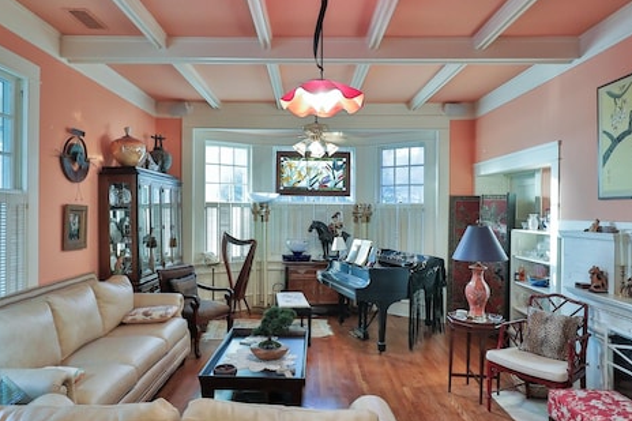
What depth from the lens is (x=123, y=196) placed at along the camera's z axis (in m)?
4.30

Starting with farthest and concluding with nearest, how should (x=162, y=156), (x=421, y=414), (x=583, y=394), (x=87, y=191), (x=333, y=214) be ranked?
(x=333, y=214) > (x=162, y=156) > (x=87, y=191) > (x=421, y=414) > (x=583, y=394)

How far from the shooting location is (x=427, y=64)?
3768 mm

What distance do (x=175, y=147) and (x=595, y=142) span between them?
4871 millimetres

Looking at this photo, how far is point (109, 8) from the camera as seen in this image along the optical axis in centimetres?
296

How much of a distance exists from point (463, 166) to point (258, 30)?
3560 mm

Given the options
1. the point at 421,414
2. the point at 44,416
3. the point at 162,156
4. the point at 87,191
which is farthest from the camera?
the point at 162,156

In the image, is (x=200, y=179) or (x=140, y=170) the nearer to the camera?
(x=140, y=170)

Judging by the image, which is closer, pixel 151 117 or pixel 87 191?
pixel 87 191

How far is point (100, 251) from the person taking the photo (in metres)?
4.27

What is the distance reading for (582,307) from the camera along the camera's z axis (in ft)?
10.4

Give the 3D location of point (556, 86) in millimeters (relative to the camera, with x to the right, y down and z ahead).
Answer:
(2179, -1124, 3623)

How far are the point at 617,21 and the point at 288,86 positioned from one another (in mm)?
3166

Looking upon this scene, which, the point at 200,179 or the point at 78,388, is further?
the point at 200,179

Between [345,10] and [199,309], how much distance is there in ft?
10.7

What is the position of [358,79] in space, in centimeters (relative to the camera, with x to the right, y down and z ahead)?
(45, -136, 424)

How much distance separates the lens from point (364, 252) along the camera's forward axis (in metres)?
5.04

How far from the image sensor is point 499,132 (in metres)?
4.78

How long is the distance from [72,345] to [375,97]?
410 cm

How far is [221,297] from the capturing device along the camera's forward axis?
6.20 m

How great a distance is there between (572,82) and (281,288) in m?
4.62

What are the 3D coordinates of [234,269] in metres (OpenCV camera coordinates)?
(-1.19, 0.86, 6.28)

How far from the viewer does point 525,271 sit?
4.56 metres
